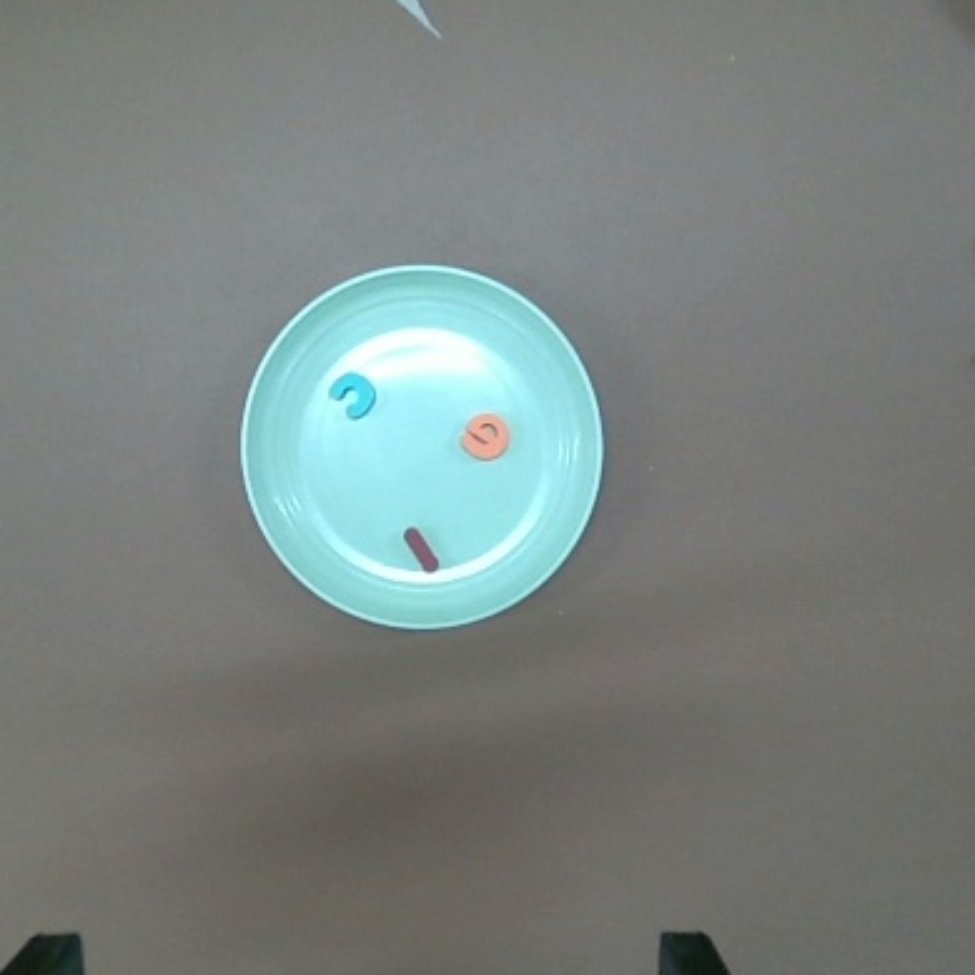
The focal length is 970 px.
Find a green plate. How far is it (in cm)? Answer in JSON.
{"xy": [447, 349], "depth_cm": 53.8}
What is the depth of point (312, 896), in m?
0.594
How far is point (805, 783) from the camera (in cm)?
59.2
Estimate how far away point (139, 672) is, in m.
0.570
